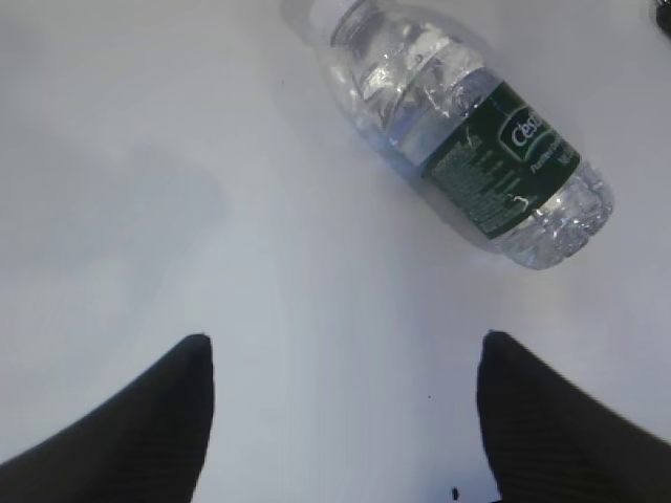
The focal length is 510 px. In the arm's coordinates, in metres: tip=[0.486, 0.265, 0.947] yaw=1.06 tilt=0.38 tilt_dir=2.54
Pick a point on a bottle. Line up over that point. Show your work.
Bottle: at (409, 83)
Where the gripper would land: (329, 292)
Error right in the picture ≈ 0.037 m
Error up in the picture ≈ 0.106 m
Picture right, in the arm's axes = (cos(yaw), sin(yaw)) = (cos(1.06), sin(1.06)) = (0.489, 0.872)
Picture up, in the arm's axes = (-sin(yaw), cos(yaw)) = (-0.872, 0.489)
Move = error right * picture right + error up * picture up = 0.037 * (0.489, 0.872) + 0.106 * (-0.872, 0.489) = (-0.074, 0.084) m
Goal = tip + move = (0.486, 0.265) + (-0.074, 0.084) = (0.412, 0.349) m
Length of the move = sqrt((-0.074)^2 + 0.084^2) = 0.112 m
Lined up before moving (within 0.02 m)? 0.112 >= 0.02, so no
